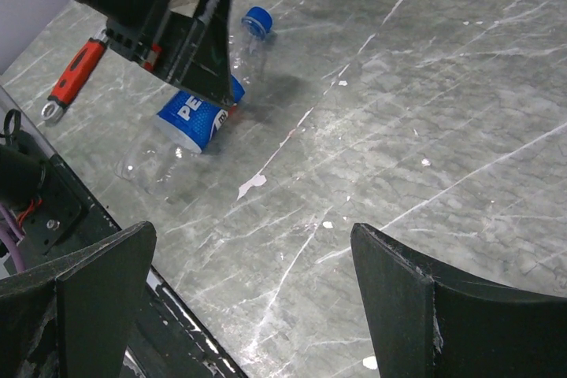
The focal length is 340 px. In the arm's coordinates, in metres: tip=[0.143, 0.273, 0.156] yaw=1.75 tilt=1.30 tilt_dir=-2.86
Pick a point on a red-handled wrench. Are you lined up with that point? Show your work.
Red-handled wrench: at (72, 79)
Where the gripper would land if lowered straight down: (324, 279)
Gap right in the picture ≈ -0.320 m
Gap up in the picture ≈ 0.277 m
Picture right, in the arm's axes = (cos(yaw), sin(yaw)) = (cos(1.75), sin(1.75)) = (-0.178, 0.984)
Picture up, in the arm's axes = (-sin(yaw), cos(yaw)) = (-0.984, -0.178)
Move = gap right · picture right + gap up · picture up = -0.320 · (-0.178, 0.984) + 0.277 · (-0.984, -0.178) = (-0.216, -0.364) m
Goal = tip + move = (0.143, 0.273) + (-0.216, -0.364) = (-0.073, -0.091) m
Length of the move = √((-0.216)² + (-0.364)²) = 0.423 m
Lined up (within 0.02 m)? 0.423 ≥ 0.02, so no
